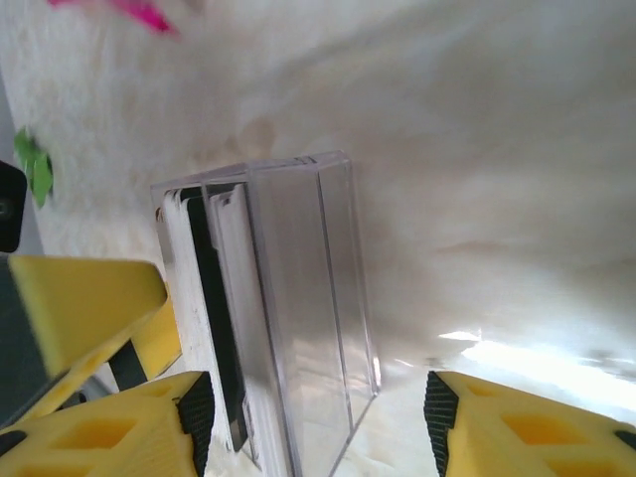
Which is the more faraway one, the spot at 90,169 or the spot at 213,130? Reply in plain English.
My answer is the spot at 90,169.
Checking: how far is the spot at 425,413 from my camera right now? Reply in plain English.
Around 3.7 in.
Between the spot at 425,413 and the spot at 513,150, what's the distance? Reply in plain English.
Estimated: 3.0 in.
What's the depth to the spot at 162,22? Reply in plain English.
Somewhere near 6.9 in.
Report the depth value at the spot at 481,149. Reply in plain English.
Roughly 4.6 in.
